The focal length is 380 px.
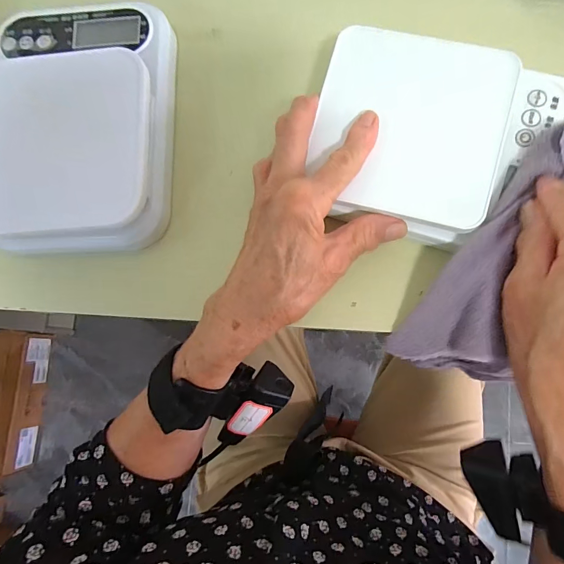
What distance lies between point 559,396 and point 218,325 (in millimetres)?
196

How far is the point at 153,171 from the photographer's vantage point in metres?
0.30

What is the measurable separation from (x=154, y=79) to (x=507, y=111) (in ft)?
0.83

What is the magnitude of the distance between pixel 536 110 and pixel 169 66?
10.84 inches

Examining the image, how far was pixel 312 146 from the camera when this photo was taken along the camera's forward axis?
0.26 metres

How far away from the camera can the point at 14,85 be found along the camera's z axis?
305 millimetres

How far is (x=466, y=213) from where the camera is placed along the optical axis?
0.23m

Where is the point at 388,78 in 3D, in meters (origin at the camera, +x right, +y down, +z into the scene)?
(0.074, -0.137, 0.262)

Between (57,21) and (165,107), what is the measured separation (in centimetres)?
11.1

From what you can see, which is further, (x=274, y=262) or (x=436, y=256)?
(x=436, y=256)

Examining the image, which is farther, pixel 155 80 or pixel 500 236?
pixel 155 80

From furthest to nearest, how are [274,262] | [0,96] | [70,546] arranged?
[0,96] > [70,546] > [274,262]

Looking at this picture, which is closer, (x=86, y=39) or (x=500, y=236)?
(x=500, y=236)

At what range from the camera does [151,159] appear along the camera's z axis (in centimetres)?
29.8

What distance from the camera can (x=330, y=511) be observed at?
274 mm

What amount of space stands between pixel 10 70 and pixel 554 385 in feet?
1.35

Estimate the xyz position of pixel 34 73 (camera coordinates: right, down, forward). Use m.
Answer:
(-0.175, -0.148, 0.305)

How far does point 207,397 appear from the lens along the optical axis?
0.828ft

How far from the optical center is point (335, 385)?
3.156 feet

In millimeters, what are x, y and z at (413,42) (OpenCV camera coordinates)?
(90, -160, 259)

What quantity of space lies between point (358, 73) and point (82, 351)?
3.733 ft

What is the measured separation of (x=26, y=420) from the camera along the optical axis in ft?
3.56

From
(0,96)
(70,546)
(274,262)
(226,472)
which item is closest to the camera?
(274,262)
